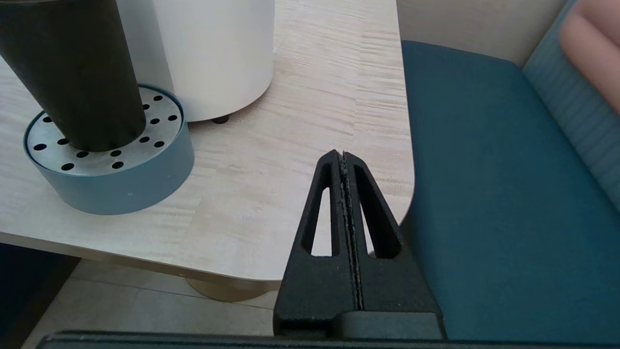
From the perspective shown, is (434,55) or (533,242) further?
(434,55)

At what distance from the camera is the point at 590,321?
510 millimetres

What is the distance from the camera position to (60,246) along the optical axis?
0.233m

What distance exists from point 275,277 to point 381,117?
23.1 centimetres

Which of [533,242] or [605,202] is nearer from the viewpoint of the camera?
[533,242]

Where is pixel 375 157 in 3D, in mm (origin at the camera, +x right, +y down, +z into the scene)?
(65, -18, 322)

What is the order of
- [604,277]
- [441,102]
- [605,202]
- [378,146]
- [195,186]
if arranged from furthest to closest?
1. [441,102]
2. [605,202]
3. [604,277]
4. [378,146]
5. [195,186]

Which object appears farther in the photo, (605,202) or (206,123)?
(605,202)

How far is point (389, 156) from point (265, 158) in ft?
0.421

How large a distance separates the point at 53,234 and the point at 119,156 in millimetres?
79

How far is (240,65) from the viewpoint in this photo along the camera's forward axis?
0.998 ft

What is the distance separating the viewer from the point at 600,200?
27.30 inches

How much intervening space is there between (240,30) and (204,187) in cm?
14.7

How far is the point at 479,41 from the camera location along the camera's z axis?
1170 millimetres

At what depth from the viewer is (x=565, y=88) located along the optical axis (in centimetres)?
92.0

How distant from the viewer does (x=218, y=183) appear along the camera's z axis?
0.933 feet

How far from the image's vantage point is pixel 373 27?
1.801 feet

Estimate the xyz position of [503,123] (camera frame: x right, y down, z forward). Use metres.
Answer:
(0.529, -0.144, 0.852)

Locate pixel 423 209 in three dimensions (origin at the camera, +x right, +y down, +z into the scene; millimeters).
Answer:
(227, 69, 636)

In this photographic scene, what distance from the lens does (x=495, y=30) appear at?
1.137 m

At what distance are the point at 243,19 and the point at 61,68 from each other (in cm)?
14.9

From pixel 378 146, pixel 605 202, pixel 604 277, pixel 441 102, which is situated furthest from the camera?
pixel 441 102

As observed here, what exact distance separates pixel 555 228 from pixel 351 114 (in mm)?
559
